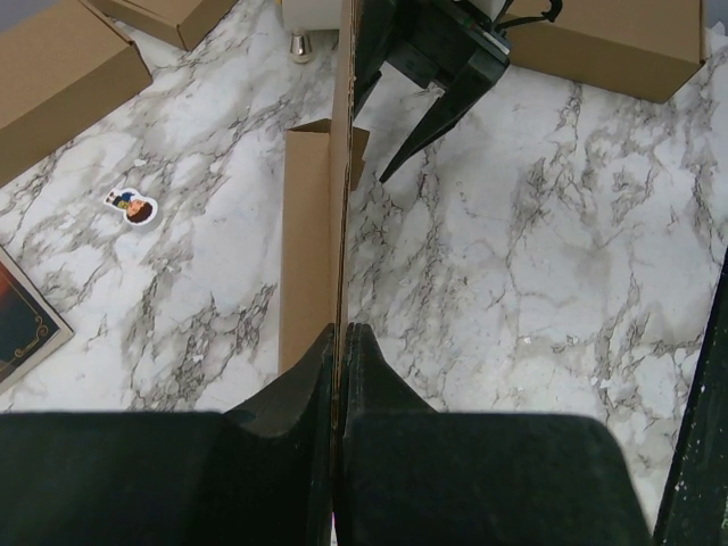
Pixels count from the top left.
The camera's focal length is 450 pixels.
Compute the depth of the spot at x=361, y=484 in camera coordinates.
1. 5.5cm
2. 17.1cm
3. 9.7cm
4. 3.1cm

4.

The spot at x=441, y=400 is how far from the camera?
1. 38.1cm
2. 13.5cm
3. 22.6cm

1.

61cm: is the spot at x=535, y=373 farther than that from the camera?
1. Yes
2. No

2.

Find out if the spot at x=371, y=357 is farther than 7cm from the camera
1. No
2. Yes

2.

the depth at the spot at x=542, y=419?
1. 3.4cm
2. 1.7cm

1.

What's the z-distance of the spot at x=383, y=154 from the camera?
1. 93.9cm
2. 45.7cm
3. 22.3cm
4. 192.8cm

2.

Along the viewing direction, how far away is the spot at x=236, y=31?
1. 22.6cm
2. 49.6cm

2.

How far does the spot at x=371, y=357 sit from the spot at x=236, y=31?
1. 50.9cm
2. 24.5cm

1.

